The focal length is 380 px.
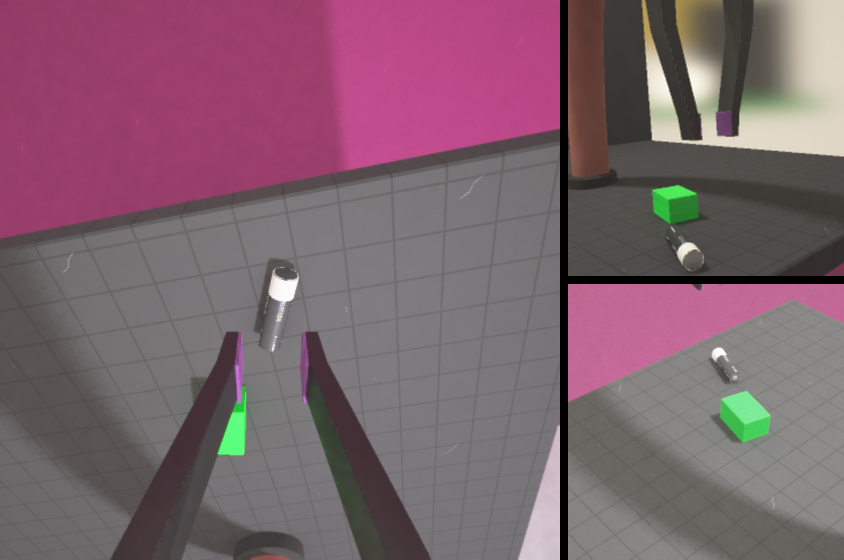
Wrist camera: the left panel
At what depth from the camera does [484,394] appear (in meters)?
0.344

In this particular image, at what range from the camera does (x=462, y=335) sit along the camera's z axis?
0.307m

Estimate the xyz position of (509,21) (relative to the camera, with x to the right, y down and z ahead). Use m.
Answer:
(0.591, -0.666, 0.968)

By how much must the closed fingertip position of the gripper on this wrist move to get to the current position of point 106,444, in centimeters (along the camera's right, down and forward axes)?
(-16.6, 13.0, 20.4)

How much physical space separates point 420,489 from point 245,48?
41.00 inches

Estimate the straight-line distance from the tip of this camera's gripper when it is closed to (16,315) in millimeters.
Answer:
232

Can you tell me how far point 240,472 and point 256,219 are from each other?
0.285 metres

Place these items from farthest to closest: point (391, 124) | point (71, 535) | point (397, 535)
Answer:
1. point (391, 124)
2. point (71, 535)
3. point (397, 535)

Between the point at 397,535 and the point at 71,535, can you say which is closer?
the point at 397,535

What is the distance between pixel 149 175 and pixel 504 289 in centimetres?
108.3

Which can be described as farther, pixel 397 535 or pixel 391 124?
pixel 391 124

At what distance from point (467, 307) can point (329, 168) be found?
3.054 ft

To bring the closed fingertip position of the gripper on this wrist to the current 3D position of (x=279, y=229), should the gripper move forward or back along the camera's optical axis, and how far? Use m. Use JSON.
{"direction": "forward", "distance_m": 0.091}

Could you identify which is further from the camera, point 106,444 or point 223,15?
point 223,15

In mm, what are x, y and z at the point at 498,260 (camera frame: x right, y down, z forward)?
(158, -14, 272)

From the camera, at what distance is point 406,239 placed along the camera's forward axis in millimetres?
261

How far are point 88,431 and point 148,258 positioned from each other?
204mm

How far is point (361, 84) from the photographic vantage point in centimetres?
103.4

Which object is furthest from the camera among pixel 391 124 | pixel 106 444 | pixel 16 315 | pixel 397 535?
pixel 391 124

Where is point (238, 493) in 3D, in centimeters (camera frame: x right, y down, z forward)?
(-4.6, 23.7, 41.7)

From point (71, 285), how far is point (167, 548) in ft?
0.740

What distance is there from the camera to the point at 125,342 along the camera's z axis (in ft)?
0.991

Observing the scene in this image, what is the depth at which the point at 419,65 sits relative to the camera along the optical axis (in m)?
1.014

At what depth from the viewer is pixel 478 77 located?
103.3 centimetres

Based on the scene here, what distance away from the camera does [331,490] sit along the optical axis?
1.372 feet

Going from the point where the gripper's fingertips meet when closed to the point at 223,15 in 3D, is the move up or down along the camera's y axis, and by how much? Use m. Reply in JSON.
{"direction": "up", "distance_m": 0.696}

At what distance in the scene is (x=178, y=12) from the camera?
3.086 ft
